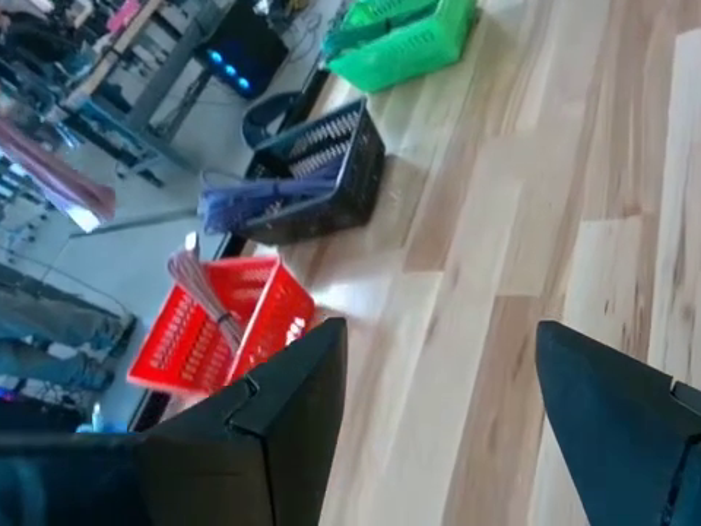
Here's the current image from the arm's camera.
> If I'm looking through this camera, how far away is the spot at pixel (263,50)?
Approx. 355.0 cm.
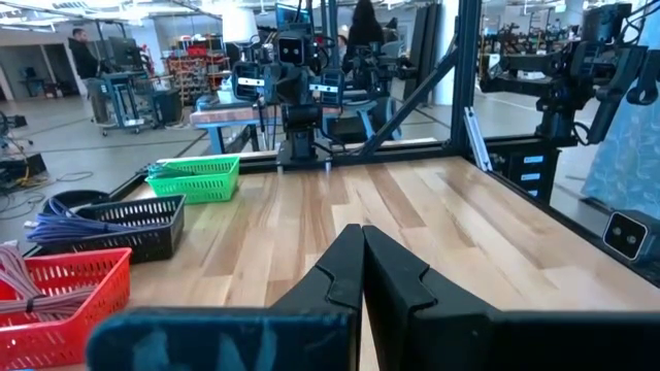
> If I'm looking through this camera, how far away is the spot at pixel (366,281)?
Approx. 9.0 cm.
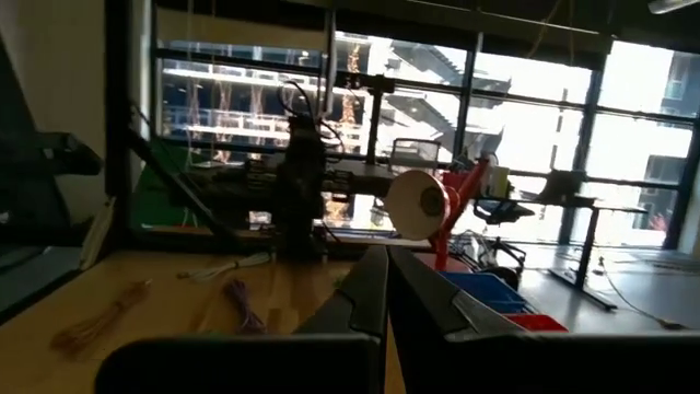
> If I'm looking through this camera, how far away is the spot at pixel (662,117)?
Approx. 414.5 cm.
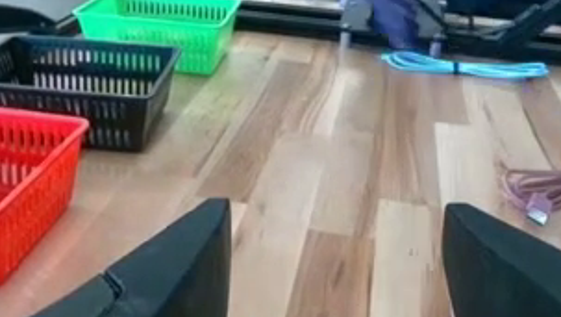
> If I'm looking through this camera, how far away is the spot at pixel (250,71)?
Approx. 63.3 cm.
